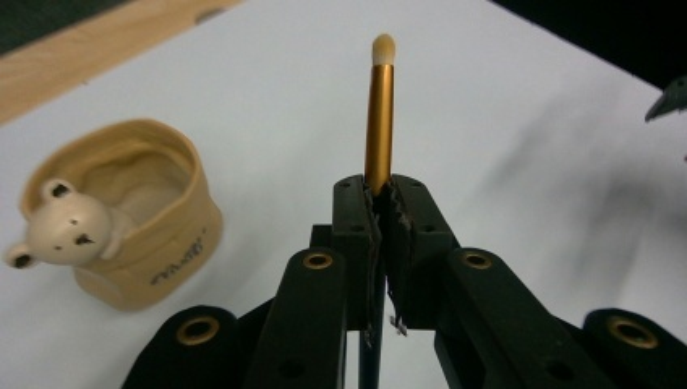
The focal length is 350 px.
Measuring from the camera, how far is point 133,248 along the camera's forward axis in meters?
0.155

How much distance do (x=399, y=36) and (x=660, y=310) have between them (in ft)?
1.078

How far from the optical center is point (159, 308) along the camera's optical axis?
0.681 ft

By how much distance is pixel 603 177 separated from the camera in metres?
0.313

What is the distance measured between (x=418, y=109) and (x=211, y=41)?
0.207 metres

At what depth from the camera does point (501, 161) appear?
307mm

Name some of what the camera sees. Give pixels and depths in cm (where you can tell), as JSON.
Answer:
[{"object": "slim makeup brush", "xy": [378, 114]}, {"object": "white table", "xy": [519, 162], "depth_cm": 30.9}, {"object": "tan pot", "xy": [133, 235], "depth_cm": 15.0}]

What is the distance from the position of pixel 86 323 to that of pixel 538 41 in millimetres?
495

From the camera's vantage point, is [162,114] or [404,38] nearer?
[162,114]

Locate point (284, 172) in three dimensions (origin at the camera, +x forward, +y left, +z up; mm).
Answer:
(269, 44, 17)

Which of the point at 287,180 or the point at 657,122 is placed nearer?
the point at 287,180

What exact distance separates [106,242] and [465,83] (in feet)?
1.088

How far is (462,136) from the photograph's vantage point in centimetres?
31.5

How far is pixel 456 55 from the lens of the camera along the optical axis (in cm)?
37.2

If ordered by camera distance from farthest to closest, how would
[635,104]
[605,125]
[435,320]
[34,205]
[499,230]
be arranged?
[635,104], [605,125], [499,230], [34,205], [435,320]

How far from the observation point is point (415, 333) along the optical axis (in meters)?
0.222

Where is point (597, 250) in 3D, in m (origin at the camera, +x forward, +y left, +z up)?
(0.274, -0.201, -0.044)

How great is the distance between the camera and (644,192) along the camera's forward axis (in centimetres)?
31.0
